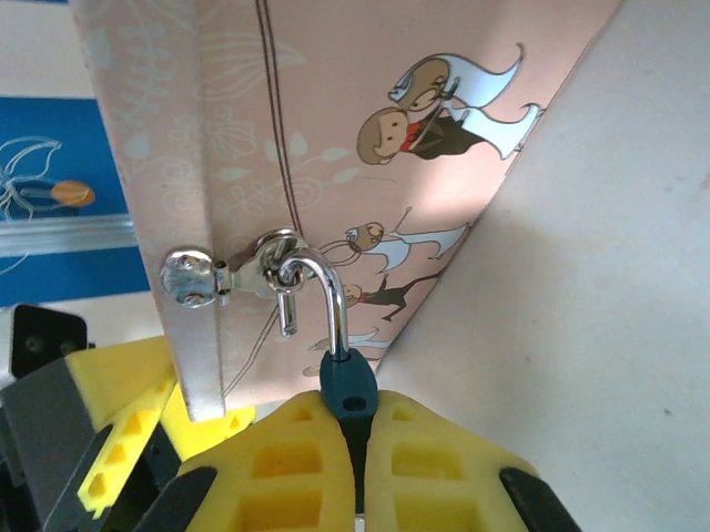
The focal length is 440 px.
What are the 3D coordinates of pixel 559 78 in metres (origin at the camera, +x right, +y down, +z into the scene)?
(0.042, -0.038, 0.088)

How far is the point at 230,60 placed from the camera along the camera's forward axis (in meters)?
0.066

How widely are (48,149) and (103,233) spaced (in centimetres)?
18.5

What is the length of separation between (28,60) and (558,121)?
0.643m

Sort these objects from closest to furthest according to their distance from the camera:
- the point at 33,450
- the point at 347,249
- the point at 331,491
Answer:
the point at 331,491
the point at 347,249
the point at 33,450

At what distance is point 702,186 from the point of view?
67mm

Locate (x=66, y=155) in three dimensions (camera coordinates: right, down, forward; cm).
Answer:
(-42.7, -16.4, 64.2)

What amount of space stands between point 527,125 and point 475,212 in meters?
0.027

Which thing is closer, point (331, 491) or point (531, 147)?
point (331, 491)

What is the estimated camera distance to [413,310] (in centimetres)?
15.6

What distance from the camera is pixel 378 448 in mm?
71

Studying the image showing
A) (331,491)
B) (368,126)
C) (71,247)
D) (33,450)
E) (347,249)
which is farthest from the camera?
(71,247)

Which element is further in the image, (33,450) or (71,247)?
(71,247)

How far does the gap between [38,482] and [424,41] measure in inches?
7.10

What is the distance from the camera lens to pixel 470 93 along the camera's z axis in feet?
0.276

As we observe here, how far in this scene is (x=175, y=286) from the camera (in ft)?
0.314

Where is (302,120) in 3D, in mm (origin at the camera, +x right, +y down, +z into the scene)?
(-9, -26, 78)

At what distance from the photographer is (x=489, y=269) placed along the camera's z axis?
0.119 meters

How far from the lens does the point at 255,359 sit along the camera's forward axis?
14.1cm

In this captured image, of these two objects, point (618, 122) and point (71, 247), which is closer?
point (618, 122)

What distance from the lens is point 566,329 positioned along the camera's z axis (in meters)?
0.095

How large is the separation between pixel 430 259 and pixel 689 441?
0.241ft

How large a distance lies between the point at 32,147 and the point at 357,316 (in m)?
0.688
